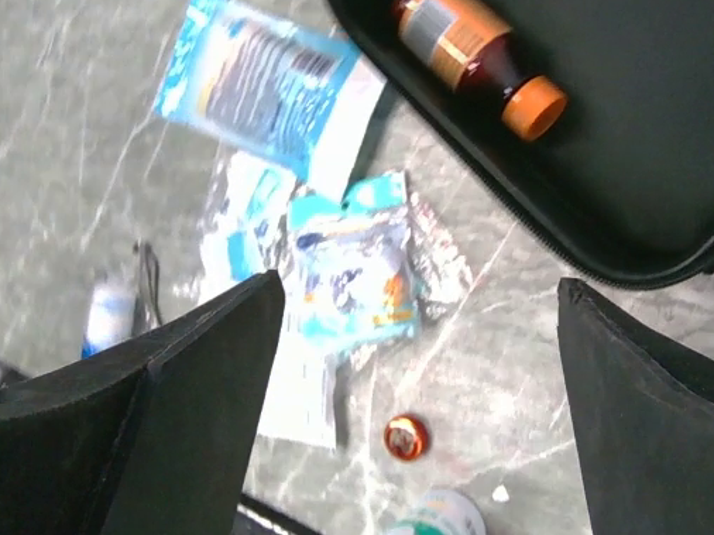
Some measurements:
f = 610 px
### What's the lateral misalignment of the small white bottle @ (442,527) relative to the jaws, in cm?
0.8 cm to the right

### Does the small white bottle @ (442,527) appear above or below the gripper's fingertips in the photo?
below

